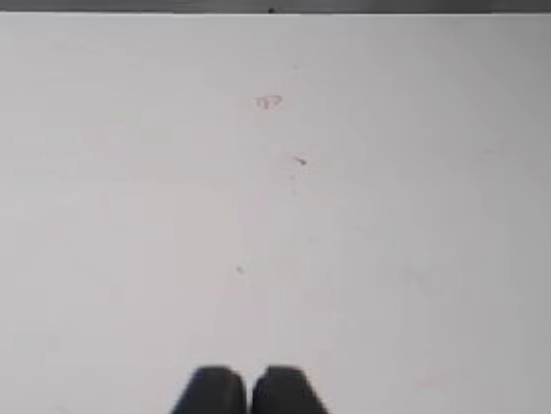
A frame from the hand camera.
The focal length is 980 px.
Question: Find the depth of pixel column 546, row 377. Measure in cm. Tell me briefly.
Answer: I'd estimate 39.3 cm.

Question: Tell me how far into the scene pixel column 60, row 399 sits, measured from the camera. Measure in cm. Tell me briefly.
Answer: Roughly 36.9 cm from the viewpoint.

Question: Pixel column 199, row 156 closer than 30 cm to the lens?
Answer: no

